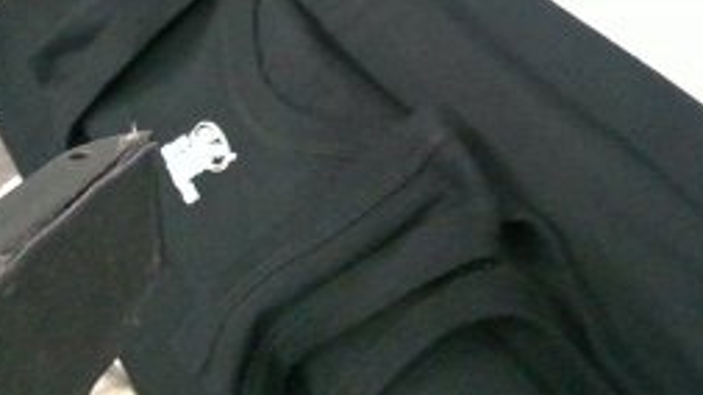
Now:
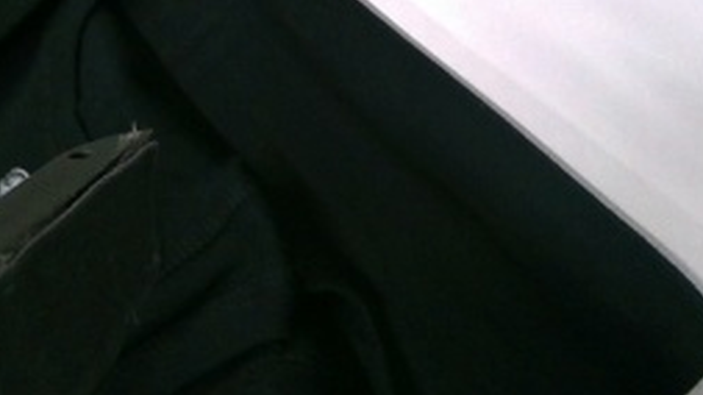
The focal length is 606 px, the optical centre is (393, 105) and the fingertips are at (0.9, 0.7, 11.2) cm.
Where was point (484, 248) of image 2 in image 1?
[655, 186]
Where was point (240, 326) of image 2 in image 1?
[449, 248]
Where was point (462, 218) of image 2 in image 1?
[632, 160]
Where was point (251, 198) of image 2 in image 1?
[449, 138]
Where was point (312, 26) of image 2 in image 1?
out of view
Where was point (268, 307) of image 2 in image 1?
[475, 230]
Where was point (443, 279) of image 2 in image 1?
[619, 213]
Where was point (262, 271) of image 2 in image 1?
[466, 200]
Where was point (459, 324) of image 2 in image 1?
[638, 251]
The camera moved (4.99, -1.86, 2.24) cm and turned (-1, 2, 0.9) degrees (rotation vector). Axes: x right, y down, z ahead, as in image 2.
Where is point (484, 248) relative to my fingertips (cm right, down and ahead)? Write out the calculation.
Match in image 1: (655, 186)
Lens distortion: small
With the camera's turn undone = (655, 186) rotated by (1, -2, -0.9) degrees = (631, 170)
Disparity in x = 631 − 484 = 147 px
Pixels from centre = 631 − 393 = 238 px
Depth = (focal length × move right − pixels from centre × move ahead) ÷ disparity = (606 × 4.99 − 238 × 2.24) ÷ 147 = (3023.94 − 533.12) ÷ 147 = 2490.82 ÷ 147 = 16.9 cm
Right of the camera = (x − centre x) × depth ÷ focal length = (484 − 393) × 16.9 ÷ 606 = 2.5 cm
Down from the camera = (y − centre y) × depth ÷ focal length = (248 − 105) × 16.9 ÷ 606 = 4.0 cm
Offset = (right, down, depth) − fingertips = (2.5, 4.0, 16.9) − (0.9, 0.7, 11.2) = (1.6, 3.3, 5.7) cm
Would the fingertips close on that exact spot? no
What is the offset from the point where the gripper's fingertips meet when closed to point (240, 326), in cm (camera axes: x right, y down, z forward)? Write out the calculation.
Match in image 1: (449, 248)
Lens distortion: small
With the camera's turn undone = (449, 248) rotated by (1, -2, -0.9) degrees = (430, 236)
Disparity in x = 430 − 240 = 190 px
Pixels from centre = 430 − 393 = 37 px
Depth = (focal length × move right − pixels from centre × move ahead) ÷ disparity = (606 × 4.99 − 37 × 2.24) ÷ 190 = (3023.94 − 82.88) ÷ 190 = 2941.06 ÷ 190 = 15.5 cm
Right of the camera = (x − centre x) × depth ÷ focal length = (240 − 393) × 15.5 ÷ 606 = -3.9 cm
Down from the camera = (y − centre y) × depth ÷ focal length = (326 − 105) × 15.5 ÷ 606 = 5.7 cm
Offset = (right, down, depth) − fingertips = (-3.9, 5.7, 15.5) − (0.9, 0.7, 11.2) = (-4.8, 5.0, 4.3) cm
Would the fingertips close on that exact spot? no
